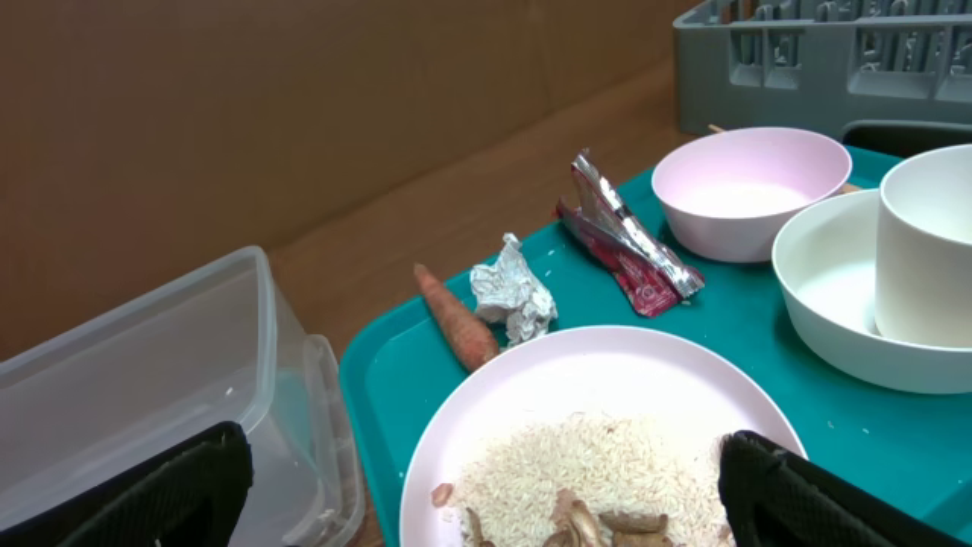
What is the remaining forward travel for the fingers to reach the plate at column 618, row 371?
around 160 millimeters

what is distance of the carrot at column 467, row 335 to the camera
around 320 millimeters

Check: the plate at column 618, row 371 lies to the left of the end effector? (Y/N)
N

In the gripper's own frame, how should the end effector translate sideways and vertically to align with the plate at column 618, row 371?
right by 76 millimeters, then down by 102 millimeters

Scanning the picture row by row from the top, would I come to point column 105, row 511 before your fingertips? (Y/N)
N

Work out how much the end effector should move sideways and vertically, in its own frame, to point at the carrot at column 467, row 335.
left by 13 millimeters, then down by 104 millimeters

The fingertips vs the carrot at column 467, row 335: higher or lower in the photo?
lower

